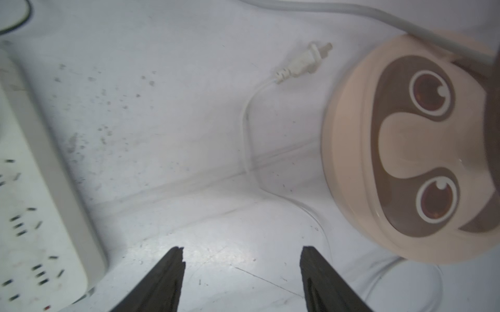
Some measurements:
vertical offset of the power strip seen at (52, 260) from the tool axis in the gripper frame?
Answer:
Down: 4.9 cm.
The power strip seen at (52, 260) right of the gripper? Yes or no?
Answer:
No.
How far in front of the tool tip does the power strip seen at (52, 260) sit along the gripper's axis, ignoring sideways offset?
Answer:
Roughly 2.9 cm.
